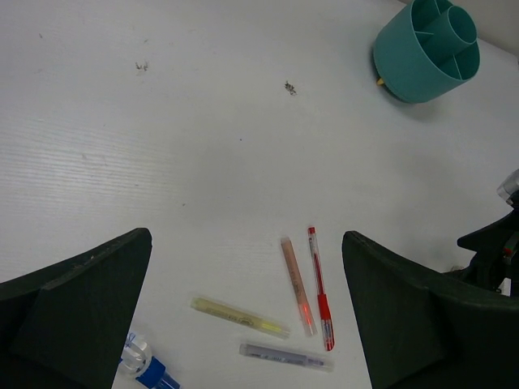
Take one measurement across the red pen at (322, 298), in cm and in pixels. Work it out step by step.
Real span: about 15.0 cm
Endpoints: (311, 227), (330, 349)
Span in the image = sqrt((330 - 311)^2 + (349 - 227)^2) = 123 px
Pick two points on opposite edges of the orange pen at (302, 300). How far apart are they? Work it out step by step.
Real span: about 12.1 cm
Endpoints: (284, 237), (312, 335)
Span in the image = sqrt((312 - 284)^2 + (335 - 237)^2) = 102 px
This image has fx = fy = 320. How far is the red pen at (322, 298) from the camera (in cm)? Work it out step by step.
Distance from the camera = focal length * real span / span in the image = 320 * 15.0 / 123 = 39.0 cm
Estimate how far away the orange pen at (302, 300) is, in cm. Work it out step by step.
Distance from the camera = focal length * real span / span in the image = 320 * 12.1 / 102 = 38.0 cm
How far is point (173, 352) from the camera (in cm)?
31.4
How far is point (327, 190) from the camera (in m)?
0.433
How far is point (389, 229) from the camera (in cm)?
46.3
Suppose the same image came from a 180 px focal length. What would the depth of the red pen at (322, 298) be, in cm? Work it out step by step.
Distance from the camera = focal length * real span / span in the image = 180 * 15.0 / 123 = 22.0 cm
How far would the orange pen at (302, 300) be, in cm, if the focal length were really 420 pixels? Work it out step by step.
Distance from the camera = focal length * real span / span in the image = 420 * 12.1 / 102 = 49.8 cm
